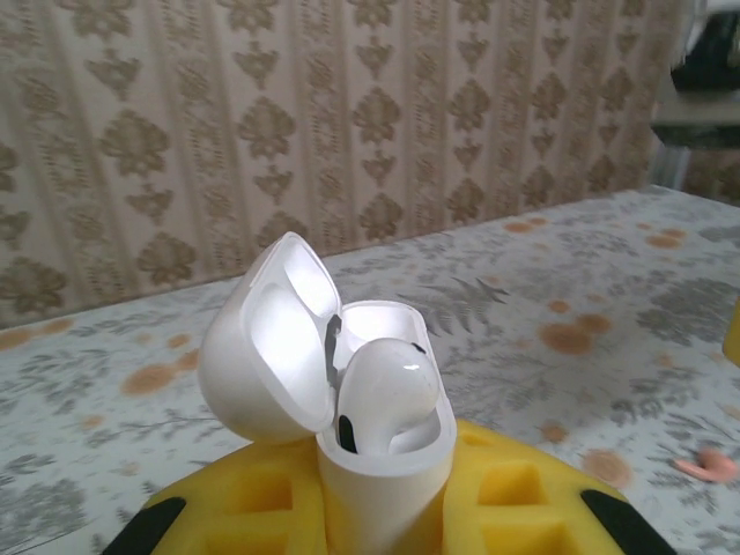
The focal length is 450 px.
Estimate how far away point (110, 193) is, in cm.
48.9
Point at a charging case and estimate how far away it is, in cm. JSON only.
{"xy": [281, 341], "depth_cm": 6.7}
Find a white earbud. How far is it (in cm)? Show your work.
Position in the image: (389, 392)
Opposite edges: (342, 386), (431, 411)
Span in pixels = √((431 − 342)² + (411 − 386)²) = 92 px
Real span ≈ 1.4 cm
Distance from the camera = focal length × real span ÷ span in pixels = 450 × 1.4 ÷ 92 = 6.8 cm
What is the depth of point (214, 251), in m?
0.56
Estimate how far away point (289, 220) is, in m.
0.58
